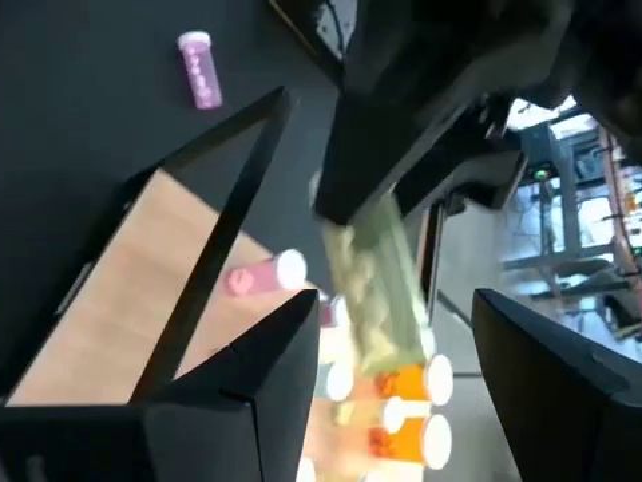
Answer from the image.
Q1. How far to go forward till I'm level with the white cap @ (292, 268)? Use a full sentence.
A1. Along where the gripper points, the separation between its tips and the white cap @ (292, 268) is 18.2 cm.

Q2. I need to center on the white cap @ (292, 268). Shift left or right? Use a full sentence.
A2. The white cap @ (292, 268) is positioned to the gripper's left.

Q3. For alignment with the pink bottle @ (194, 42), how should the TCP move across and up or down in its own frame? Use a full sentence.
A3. In the tool frame, pointing the fingers straight at the pink bottle @ (194, 42) calls for a shift of 16.1 cm to the left and 8.2 cm up.

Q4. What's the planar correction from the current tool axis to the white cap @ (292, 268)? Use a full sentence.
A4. In the gripper's own frame, pointing the fingers straight at the white cap @ (292, 268) calls for a shift of 6.2 cm to the left and 7.1 cm down.

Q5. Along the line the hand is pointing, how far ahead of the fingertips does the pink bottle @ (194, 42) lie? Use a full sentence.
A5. Along the gripper's pointing direction, the pink bottle @ (194, 42) lies ahead of the fingertips by 31.8 cm.

